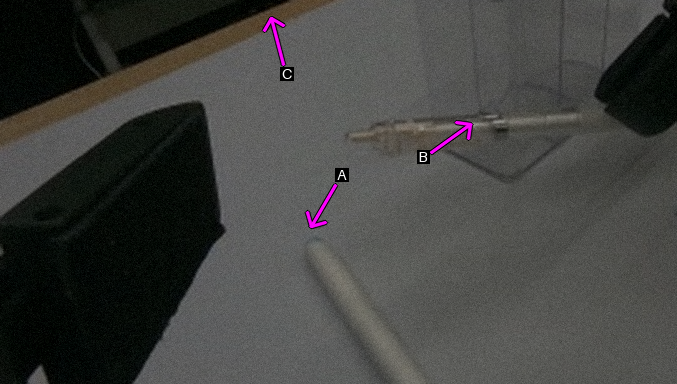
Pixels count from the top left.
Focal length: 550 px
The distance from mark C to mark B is 411 millimetres.
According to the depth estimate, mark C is 582 millimetres from the camera.
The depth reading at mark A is 294 millimetres.
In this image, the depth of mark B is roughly 224 millimetres.
